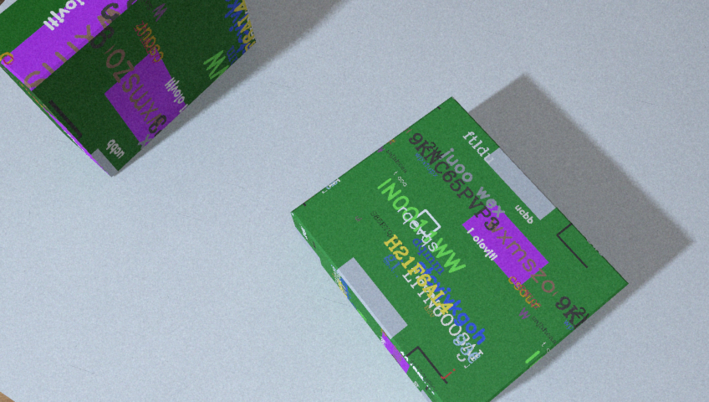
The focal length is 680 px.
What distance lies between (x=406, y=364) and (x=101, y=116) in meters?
0.14

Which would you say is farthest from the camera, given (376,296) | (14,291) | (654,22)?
(654,22)

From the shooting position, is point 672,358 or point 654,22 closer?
point 672,358

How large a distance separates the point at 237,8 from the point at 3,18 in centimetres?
8.4

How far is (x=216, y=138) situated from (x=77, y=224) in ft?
0.21

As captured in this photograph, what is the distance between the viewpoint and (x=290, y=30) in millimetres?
294

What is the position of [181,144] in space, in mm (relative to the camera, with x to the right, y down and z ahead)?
(-70, -23, 276)

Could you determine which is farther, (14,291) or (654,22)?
(654,22)

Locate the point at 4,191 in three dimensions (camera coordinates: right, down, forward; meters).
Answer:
(-0.139, -0.004, 0.271)

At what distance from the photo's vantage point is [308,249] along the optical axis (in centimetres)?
25.9

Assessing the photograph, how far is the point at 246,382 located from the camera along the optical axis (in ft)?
0.80

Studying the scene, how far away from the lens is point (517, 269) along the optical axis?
0.23 meters

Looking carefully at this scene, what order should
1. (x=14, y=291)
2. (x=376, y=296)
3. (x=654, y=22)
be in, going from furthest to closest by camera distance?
(x=654, y=22), (x=14, y=291), (x=376, y=296)

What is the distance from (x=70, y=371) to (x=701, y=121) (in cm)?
26.2

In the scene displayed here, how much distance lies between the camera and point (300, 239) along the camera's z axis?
26.1 centimetres

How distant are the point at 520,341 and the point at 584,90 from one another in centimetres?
11.8

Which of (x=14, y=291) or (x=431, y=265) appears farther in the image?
(x=14, y=291)

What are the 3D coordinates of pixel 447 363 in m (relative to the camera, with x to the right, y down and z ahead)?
(0.030, 0.052, 0.217)

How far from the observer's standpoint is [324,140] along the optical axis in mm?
276

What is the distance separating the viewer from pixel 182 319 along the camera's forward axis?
0.824ft

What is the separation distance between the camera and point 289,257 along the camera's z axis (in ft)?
0.85

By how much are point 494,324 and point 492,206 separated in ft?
0.13

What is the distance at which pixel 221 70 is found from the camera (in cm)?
28.5
